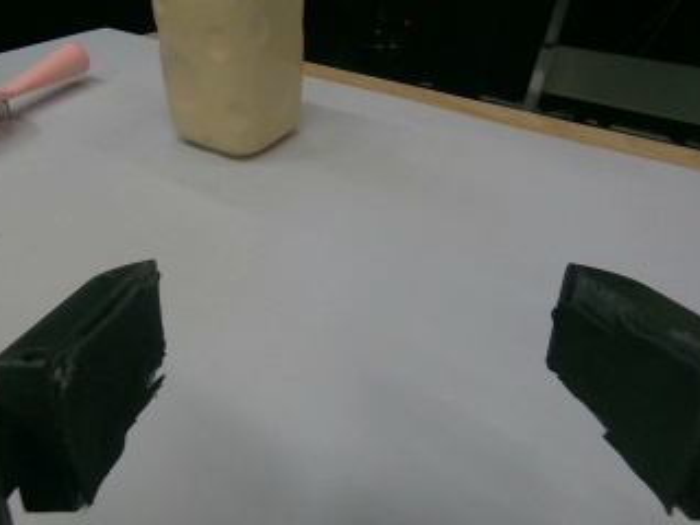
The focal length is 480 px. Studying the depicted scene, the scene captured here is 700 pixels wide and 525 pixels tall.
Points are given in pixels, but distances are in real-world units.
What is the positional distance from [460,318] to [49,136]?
13.33 inches

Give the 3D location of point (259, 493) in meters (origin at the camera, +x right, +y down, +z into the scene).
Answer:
(-0.031, 0.079, 0.161)

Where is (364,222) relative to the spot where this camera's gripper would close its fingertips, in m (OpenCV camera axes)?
(0.009, -0.031, 0.179)

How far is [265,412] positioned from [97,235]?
15.7 cm

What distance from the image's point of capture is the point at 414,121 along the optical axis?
41.7cm

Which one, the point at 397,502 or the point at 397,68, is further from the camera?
the point at 397,68

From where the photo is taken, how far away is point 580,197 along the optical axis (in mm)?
330

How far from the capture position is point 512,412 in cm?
19.5

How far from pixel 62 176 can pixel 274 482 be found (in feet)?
0.864

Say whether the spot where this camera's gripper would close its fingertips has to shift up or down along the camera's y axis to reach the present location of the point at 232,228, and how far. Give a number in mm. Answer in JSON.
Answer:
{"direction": "up", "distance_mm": 26}

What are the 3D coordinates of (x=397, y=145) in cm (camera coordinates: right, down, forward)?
(3.6, -9.2, 37.7)

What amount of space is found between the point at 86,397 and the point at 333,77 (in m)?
0.534

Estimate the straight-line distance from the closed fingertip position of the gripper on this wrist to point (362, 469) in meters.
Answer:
0.089

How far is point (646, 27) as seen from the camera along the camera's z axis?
141.2cm

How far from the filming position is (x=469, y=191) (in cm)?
32.9

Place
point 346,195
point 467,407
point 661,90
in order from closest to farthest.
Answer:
point 467,407 < point 346,195 < point 661,90

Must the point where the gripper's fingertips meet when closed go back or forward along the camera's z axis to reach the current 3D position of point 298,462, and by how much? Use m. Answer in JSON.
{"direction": "forward", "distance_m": 0.058}

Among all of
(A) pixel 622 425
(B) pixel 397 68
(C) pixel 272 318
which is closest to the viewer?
(A) pixel 622 425

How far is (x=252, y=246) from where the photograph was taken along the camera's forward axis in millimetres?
266

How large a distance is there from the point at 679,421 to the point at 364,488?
12.0cm

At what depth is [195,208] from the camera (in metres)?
0.290

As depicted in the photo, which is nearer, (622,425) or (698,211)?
(622,425)

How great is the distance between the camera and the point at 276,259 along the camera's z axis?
0.258 m

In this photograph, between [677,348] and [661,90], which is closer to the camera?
[677,348]

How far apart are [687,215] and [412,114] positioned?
21.8 centimetres

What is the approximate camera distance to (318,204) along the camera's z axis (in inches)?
11.97

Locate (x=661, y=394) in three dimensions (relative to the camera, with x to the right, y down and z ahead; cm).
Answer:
(4.4, 1.9, 7.1)
